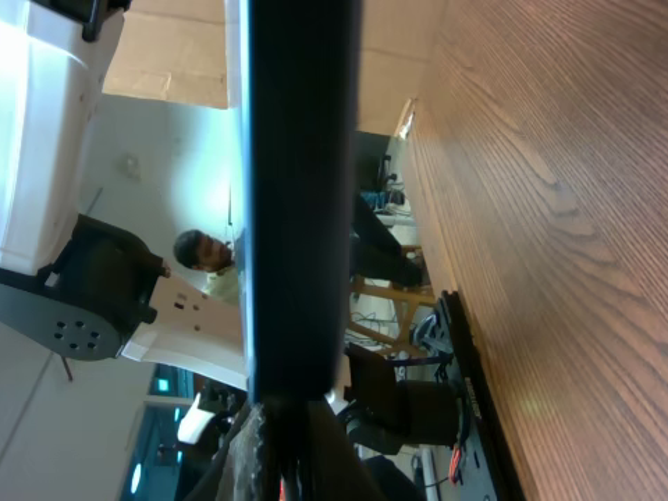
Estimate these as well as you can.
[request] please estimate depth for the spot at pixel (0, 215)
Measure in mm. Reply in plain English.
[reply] Seen from the camera, the spot at pixel (0, 215) lies at a depth of 259 mm.
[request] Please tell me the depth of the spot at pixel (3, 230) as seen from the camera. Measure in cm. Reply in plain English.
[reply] Along the camera's viewing axis, the spot at pixel (3, 230) is 26.5 cm out.
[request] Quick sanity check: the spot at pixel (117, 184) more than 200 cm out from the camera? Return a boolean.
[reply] True
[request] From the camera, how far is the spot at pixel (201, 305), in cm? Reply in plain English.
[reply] The estimated depth of the spot at pixel (201, 305) from the camera is 36.8 cm.
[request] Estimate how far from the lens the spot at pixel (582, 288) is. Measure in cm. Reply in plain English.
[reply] Relative to the camera, the spot at pixel (582, 288) sits at a depth of 35.1 cm.
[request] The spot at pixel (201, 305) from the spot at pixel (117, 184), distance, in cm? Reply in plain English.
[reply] The distance separating the spot at pixel (201, 305) and the spot at pixel (117, 184) is roughly 367.3 cm.
